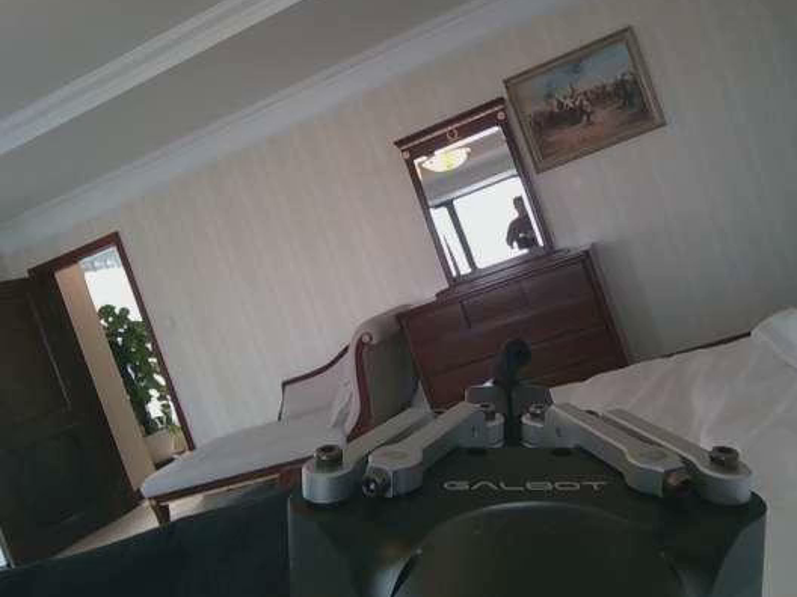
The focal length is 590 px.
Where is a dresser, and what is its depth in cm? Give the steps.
Pixel: (548, 302)
Edges: (416, 366), (605, 303)
Apparent span = √((605 - 416)² + (366 - 303)²) = 199 px
Actual span ≈ 112.8 cm
Depth = focal length × actual span / apparent span = 590 × 112.8 / 199 = 334.4 cm
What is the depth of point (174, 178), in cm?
422.2
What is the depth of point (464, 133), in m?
3.652
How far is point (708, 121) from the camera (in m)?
3.367
